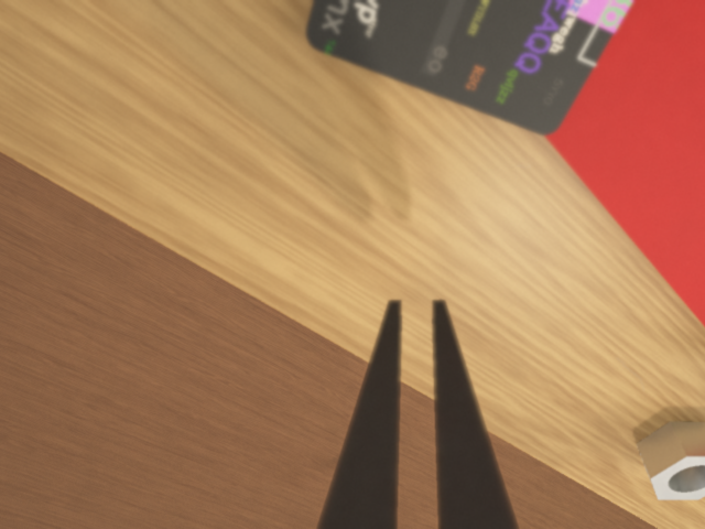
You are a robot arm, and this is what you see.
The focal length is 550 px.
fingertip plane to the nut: 0.6 in
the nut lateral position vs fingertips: Right by 3.4 in
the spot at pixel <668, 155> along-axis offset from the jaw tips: 0.8 in
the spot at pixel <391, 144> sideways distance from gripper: Left by 0.2 in
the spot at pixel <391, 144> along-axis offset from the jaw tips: 0.7 in
